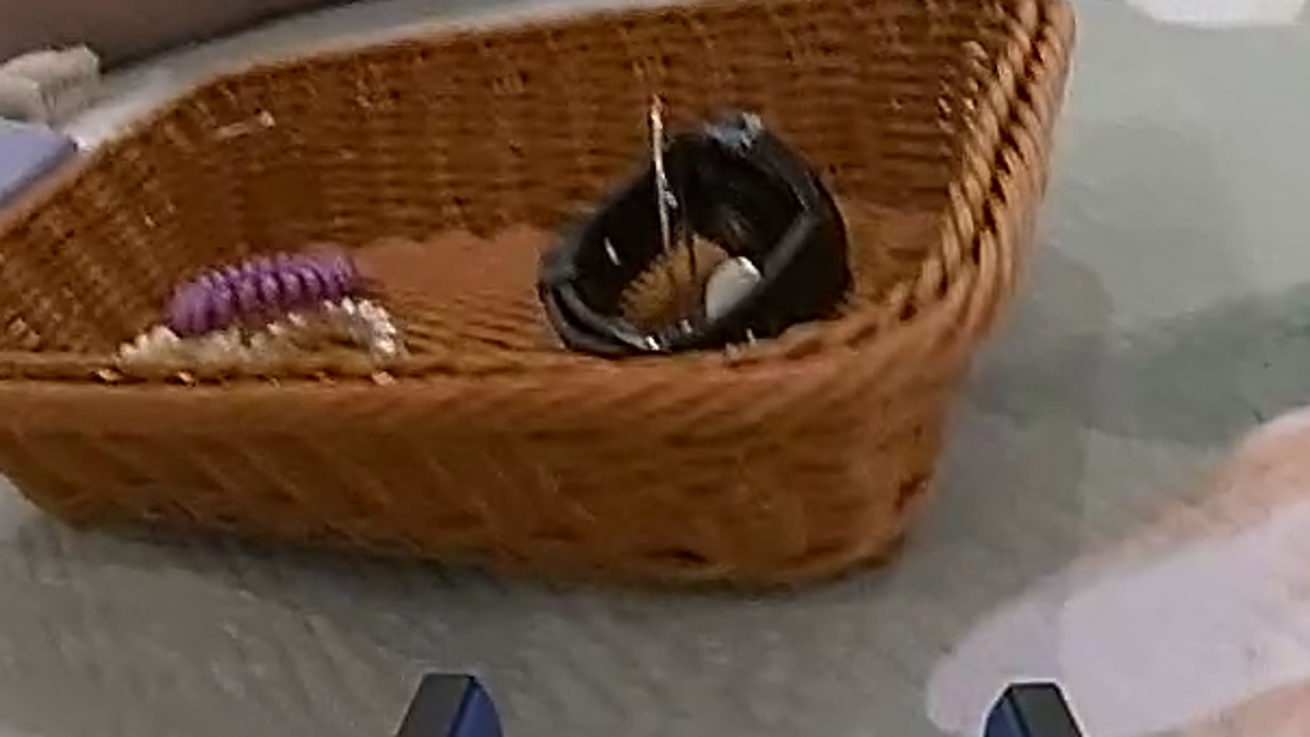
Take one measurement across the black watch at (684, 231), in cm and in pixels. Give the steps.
True size ≈ 6.4 cm
Endpoints: (551, 250), (842, 210)
Apparent size = √((842 - 551)² + (250 - 210)²) = 294 px
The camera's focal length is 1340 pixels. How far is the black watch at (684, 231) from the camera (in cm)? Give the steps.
Depth = focal length × true size / apparent size = 1340 × 6.4 / 294 = 29.2 cm
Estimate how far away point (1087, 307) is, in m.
0.303
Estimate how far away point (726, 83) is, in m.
0.357
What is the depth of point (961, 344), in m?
0.195
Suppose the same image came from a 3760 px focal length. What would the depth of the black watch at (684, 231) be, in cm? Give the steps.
Depth = focal length × true size / apparent size = 3760 × 6.4 / 294 = 81.9 cm
